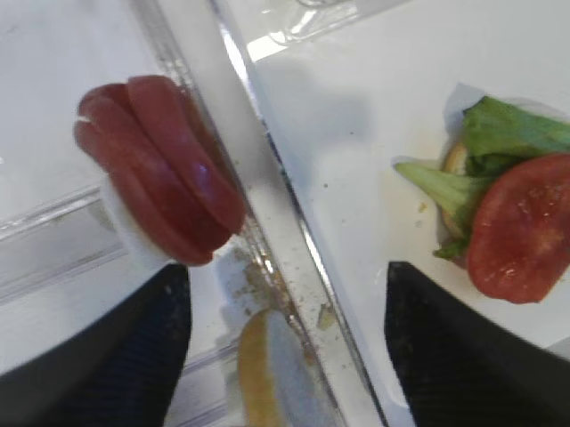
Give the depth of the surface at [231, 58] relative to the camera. The surface at [231, 58] lies at roughly 208 mm from the camera.
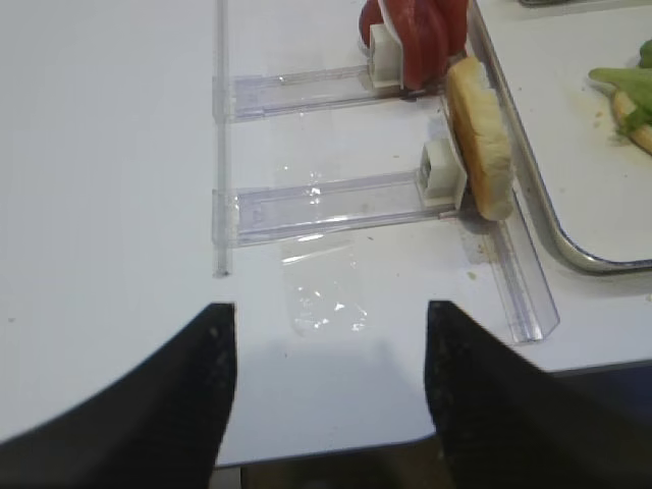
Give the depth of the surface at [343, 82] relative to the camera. The surface at [343, 82] lies at roughly 376 mm from the camera.
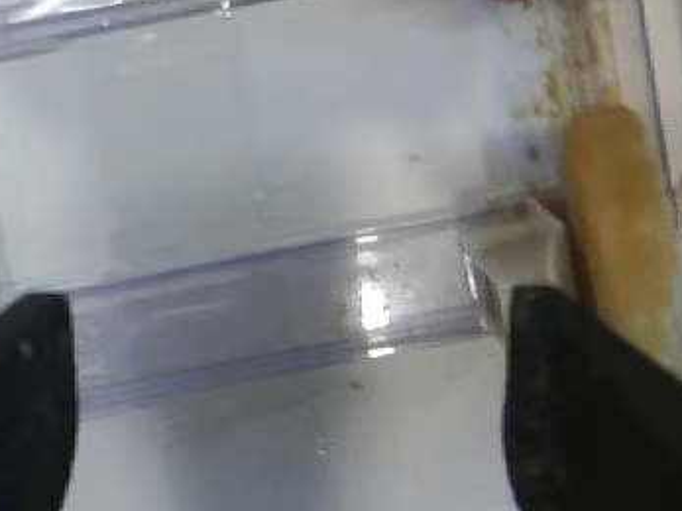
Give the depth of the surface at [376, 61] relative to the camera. The surface at [376, 61] lies at roughly 253 mm from the camera.
